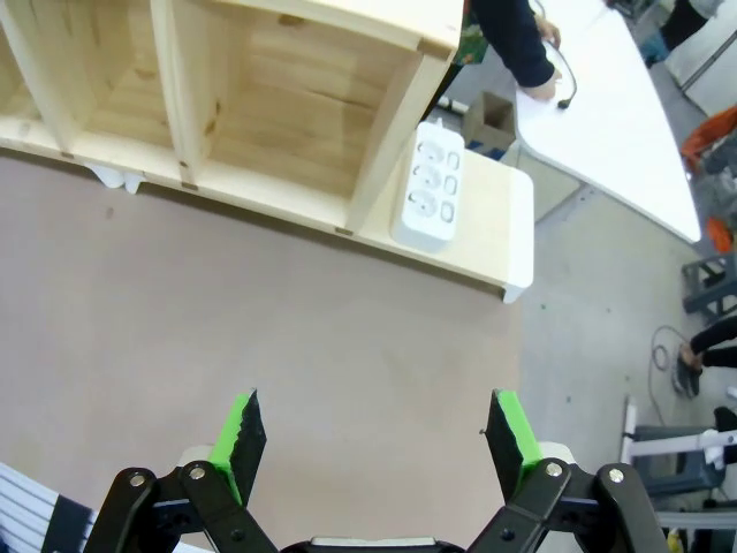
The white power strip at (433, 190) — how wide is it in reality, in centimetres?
7.1 centimetres

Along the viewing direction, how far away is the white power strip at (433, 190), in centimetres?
50.1 centimetres

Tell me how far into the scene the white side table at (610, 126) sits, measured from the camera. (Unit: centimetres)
86.8 centimetres

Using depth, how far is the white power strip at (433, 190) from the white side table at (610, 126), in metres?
0.696 metres

